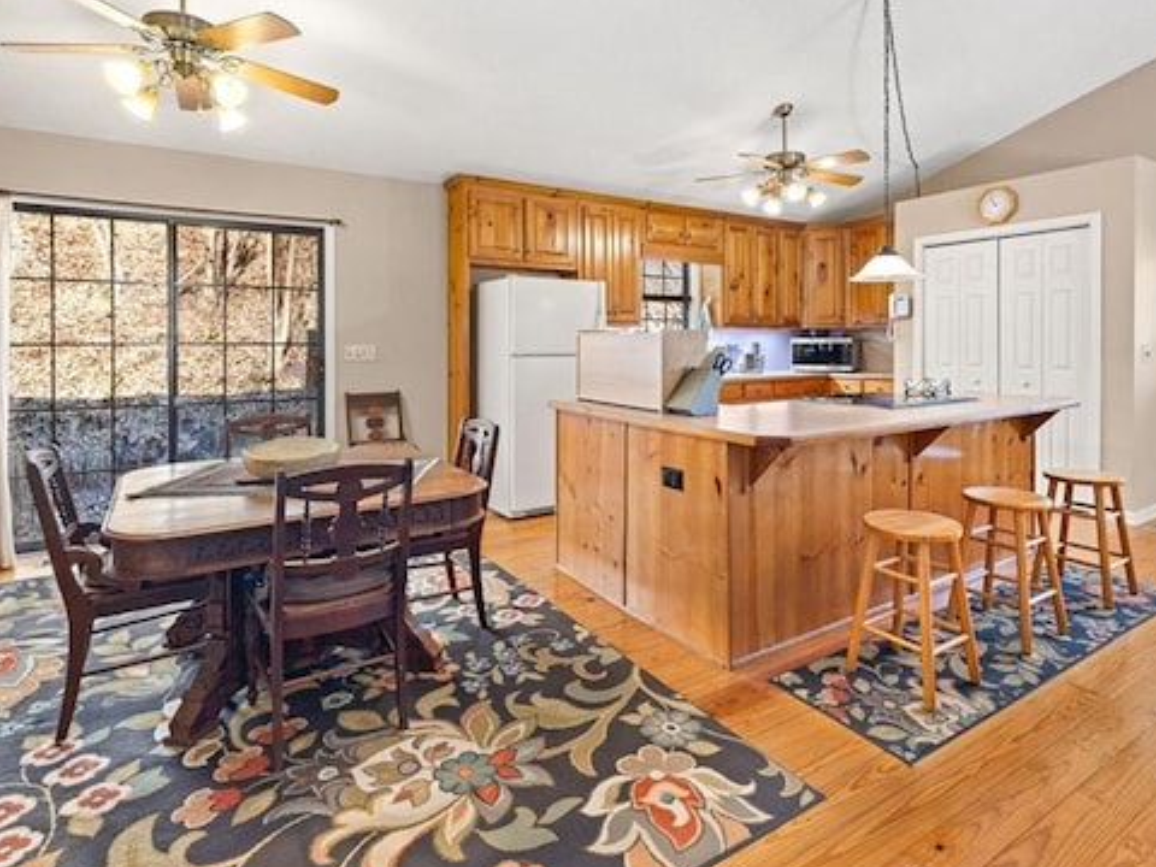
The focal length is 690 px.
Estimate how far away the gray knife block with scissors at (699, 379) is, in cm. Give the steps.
Edge pixels: (715, 347), (692, 416)
Physical size parallel to the image plane: about 30.8 cm
Apparent size = sqrt((715 - 692)^2 + (416 - 347)^2) = 73 px
Distance = focal length * physical size / apparent size = 690 * 30.8 / 73 = 291.1 cm
